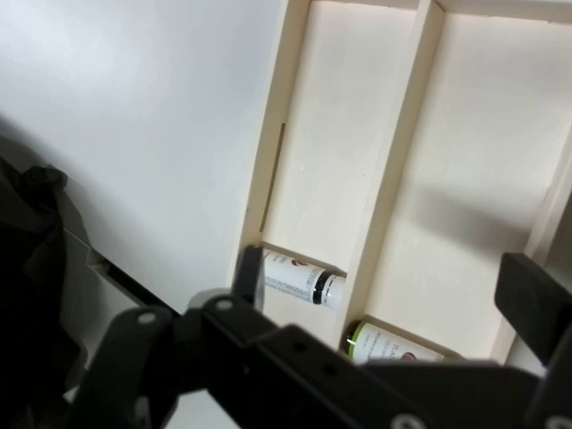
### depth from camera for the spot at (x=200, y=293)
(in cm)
Maybe 33.3 centimeters.

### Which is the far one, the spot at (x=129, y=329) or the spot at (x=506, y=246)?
The spot at (x=506, y=246) sits farther back.

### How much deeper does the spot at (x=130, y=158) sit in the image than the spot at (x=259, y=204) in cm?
Looks like 7.6 centimeters.

